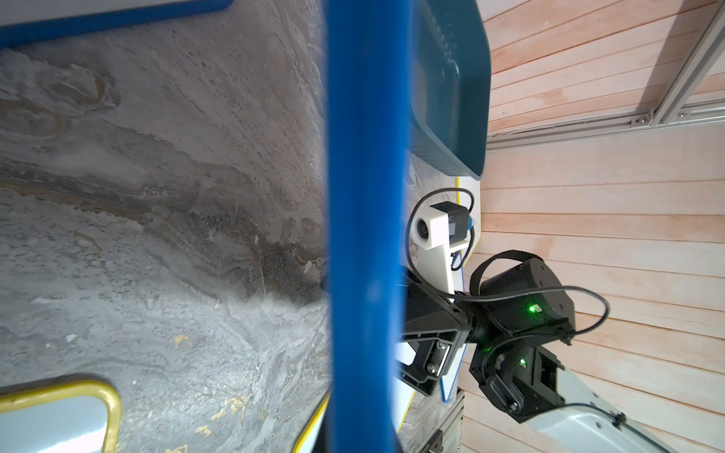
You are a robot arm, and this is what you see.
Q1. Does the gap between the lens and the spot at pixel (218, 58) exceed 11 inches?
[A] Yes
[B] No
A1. B

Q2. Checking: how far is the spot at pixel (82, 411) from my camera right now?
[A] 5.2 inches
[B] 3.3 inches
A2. A

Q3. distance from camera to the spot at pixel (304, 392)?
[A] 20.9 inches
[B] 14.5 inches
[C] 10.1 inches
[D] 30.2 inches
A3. C

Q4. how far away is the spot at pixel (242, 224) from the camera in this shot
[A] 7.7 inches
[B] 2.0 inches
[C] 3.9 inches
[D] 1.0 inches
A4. A

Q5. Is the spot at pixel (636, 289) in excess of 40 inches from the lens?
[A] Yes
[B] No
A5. B

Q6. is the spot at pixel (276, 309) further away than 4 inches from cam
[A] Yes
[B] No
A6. A

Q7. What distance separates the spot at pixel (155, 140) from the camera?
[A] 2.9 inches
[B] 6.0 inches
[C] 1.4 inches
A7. B

